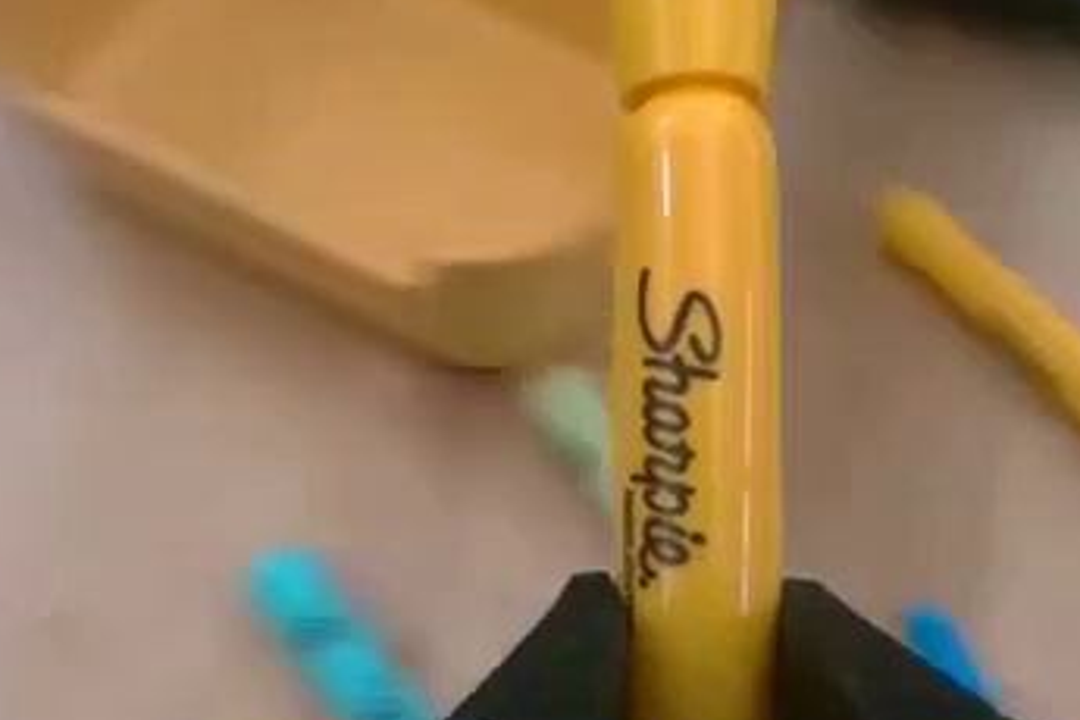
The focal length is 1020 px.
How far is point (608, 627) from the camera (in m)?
0.09
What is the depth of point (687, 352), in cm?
9.7
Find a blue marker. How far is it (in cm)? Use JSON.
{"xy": [327, 637], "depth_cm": 24.2}
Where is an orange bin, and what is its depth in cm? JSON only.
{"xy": [311, 76], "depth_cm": 32.5}
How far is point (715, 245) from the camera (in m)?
0.10
